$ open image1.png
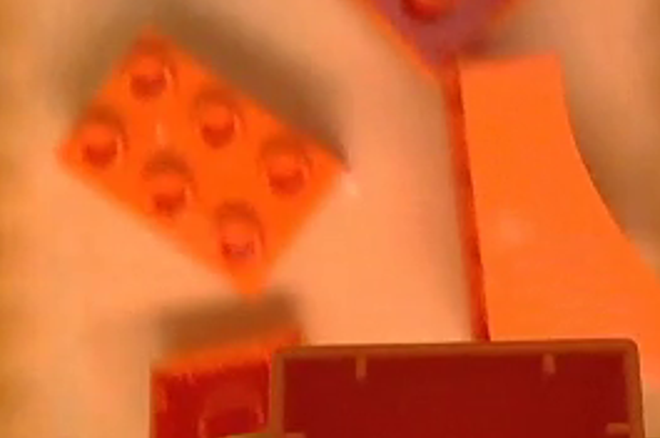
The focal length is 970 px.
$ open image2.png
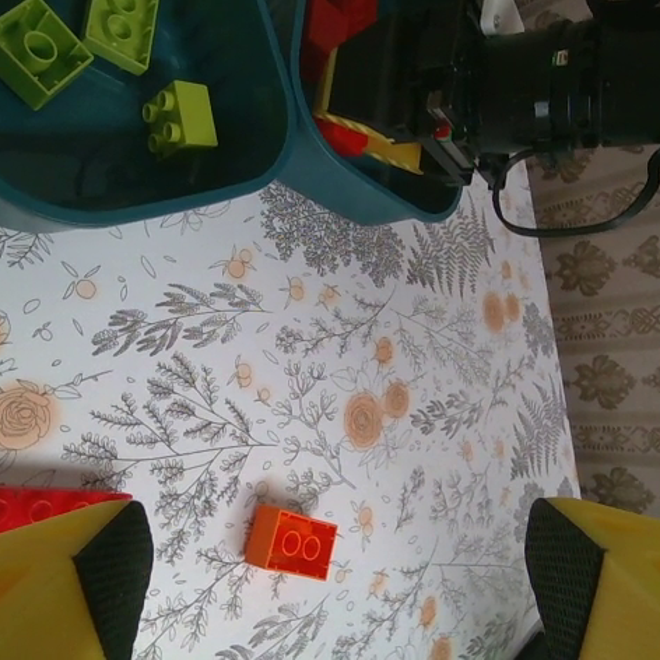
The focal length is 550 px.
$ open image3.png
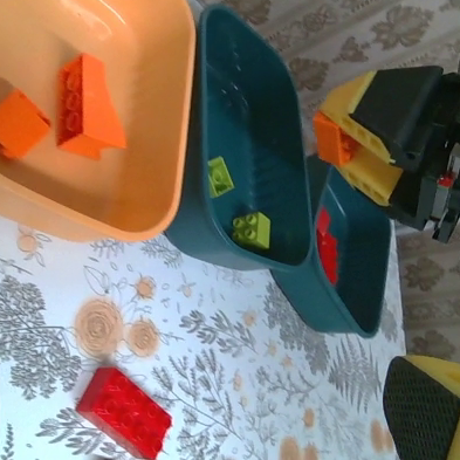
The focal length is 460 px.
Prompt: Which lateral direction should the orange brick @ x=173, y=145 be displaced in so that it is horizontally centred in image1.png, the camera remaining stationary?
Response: Right.

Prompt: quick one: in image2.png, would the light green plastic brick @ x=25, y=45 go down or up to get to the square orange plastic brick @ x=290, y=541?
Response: Down.

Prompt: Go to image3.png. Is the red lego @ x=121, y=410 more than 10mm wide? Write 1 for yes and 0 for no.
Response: 1

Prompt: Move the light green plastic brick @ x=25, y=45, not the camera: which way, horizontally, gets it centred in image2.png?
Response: Right.

